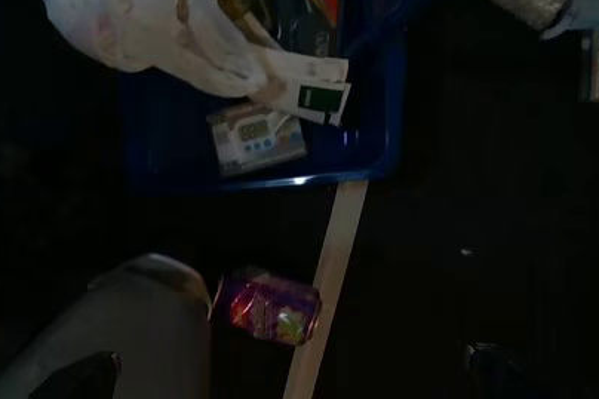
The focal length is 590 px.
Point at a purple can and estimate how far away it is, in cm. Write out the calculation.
Location: (273, 306)
Edge pixels: (219, 290), (316, 322)
Apparent size = sqrt((316 - 219)^2 + (322 - 290)^2) = 102 px
Actual size ≈ 10.3 cm
Distance from the camera = focal length * actual size / apparent size = 590 * 10.3 / 102 = 59.6 cm
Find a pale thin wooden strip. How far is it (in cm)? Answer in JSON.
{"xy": [349, 202], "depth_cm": 62.9}
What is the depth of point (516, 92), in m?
0.618
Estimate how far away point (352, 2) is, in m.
0.574
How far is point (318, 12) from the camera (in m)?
0.569
